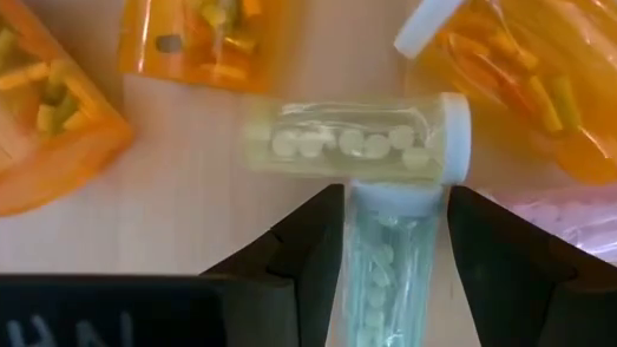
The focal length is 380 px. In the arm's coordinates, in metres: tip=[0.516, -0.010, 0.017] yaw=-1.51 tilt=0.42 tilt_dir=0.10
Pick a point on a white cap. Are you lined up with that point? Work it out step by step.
White cap: at (458, 124)
Where the gripper would land: (398, 205)
Offset right in the picture ≈ 0.014 m
Offset up in the picture ≈ 0.022 m
Picture right, in the arm's axes = (cos(yaw), sin(yaw)) = (cos(-1.51), sin(-1.51)) = (0.061, -0.998)
Picture up, in the arm's axes = (-sin(yaw), cos(yaw)) = (0.998, 0.061)
Move = offset right · picture right + offset up · picture up = 0.014 · (0.061, -0.998) + 0.022 · (0.998, 0.061) = (0.023, -0.013) m
Target = tip + move = (0.516, -0.010) + (0.023, -0.013) = (0.539, -0.023) m
Length of the move = √(0.023² + (-0.013)²) = 0.026 m
Lined up (within 0.02 m)? 0.026 ≥ 0.02, so no
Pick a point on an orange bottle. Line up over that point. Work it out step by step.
Orange bottle: at (518, 30)
Where the gripper would land: (398, 205)
Offset right in the picture ≈ 0.030 m
Offset up in the picture ≈ 0.045 m
Picture right, in the arm's axes = (cos(yaw), sin(yaw)) = (cos(-1.51), sin(-1.51)) = (0.061, -0.998)
Picture up, in the arm's axes = (-sin(yaw), cos(yaw)) = (0.998, 0.061)
Move = offset right · picture right + offset up · picture up = 0.030 · (0.061, -0.998) + 0.045 · (0.998, 0.061) = (0.047, -0.027) m
Target = tip + move = (0.516, -0.010) + (0.047, -0.027) = (0.563, -0.037) m
Length of the move = √(0.047² + (-0.027)²) = 0.054 m
Lined up already (within 0.02 m)? 0.054 ≥ 0.02, so no
